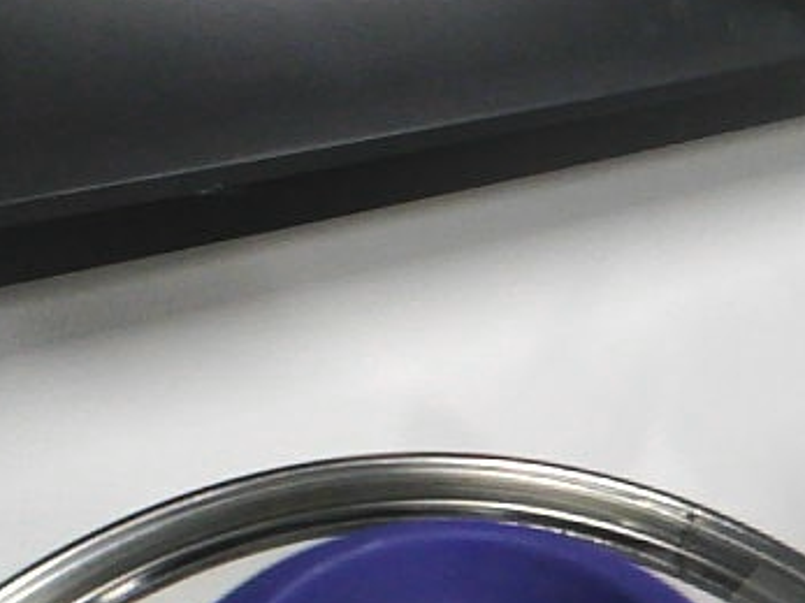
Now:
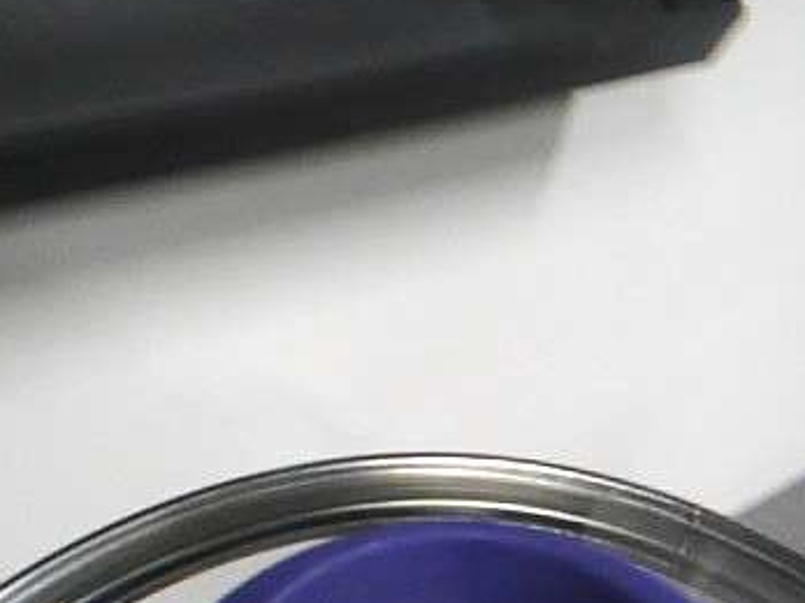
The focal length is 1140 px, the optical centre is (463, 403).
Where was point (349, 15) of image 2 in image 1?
[668, 29]
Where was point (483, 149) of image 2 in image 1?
[761, 155]
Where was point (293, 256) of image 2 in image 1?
[581, 254]
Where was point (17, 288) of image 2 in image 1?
[351, 277]
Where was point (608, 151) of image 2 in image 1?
out of view
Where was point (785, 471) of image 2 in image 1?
out of view
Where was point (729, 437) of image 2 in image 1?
out of view
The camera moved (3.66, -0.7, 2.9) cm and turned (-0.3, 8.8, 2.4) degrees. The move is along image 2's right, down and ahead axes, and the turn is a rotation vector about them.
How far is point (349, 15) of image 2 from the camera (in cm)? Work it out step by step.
Same point in image 1: (668, 29)
Lens distortion: small
Corrected for the turn = (668, 29) rotated by (0.3, -8.8, -2.4) degrees = (475, 23)
Disparity in x = 475 − 349 = 126 px
Pixels from centre = 475 − 463 = 12 px
Depth = (focal length × move right − pixels from centre × move ahead) / disparity = (1140 × 3.66 − 12 × 2.9) / 126 = (4172.4 − 34.8) / 126 = 4137.6 / 126 = 32.8 cm
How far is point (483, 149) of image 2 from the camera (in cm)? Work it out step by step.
Same point in image 1: (761, 155)
Lens distortion: small
Corrected for the turn = (761, 155) rotated by (0.3, -8.8, -2.4) degrees = (570, 147)
Disparity in x = 570 − 483 = 87 px
Pixels from centre = 570 − 463 = 107 px
Depth = (focal length × move right − pixels from centre × move ahead) / disparity = (1140 × 3.66 − 107 × 2.9) / 87 = (4172.4 − 310.3) / 87 = 3862.1 / 87 = 44.4 cm
